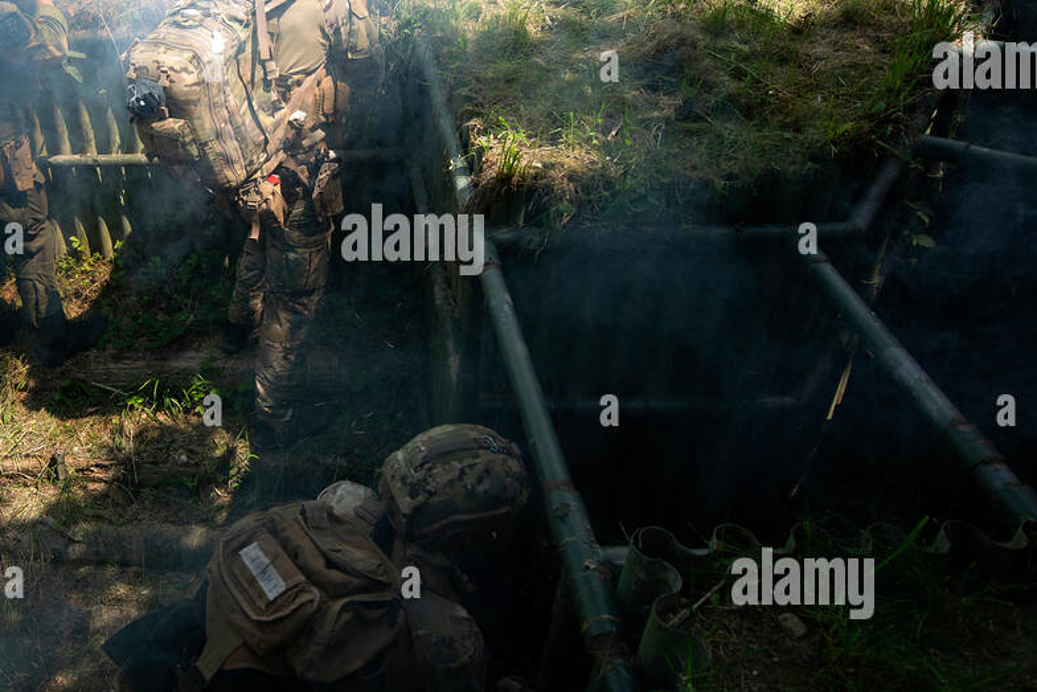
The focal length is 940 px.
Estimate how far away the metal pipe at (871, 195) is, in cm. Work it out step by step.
Endpoints: (900, 157), (852, 232)
Physical span ≈ 37.7 cm
Span in the image = √((900 − 852)² + (232 − 157)²) = 89 px
Depth = focal length × physical span ÷ span in the image = 940 × 37.7 ÷ 89 = 398.2 cm
